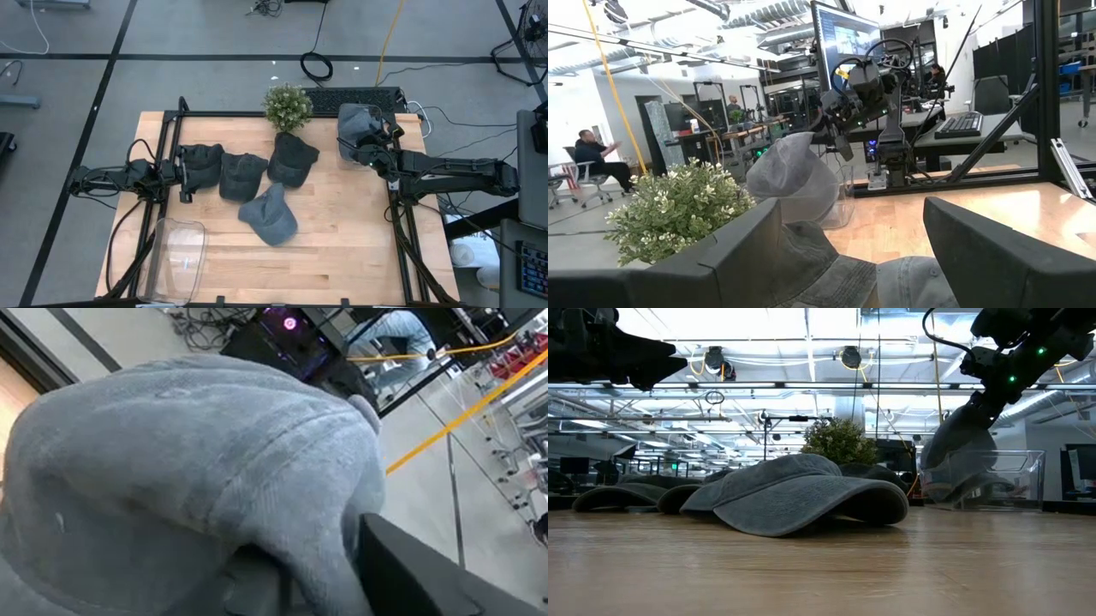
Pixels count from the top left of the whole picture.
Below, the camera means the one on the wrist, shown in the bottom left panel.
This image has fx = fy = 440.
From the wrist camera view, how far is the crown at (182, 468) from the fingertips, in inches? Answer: 1.6 inches.
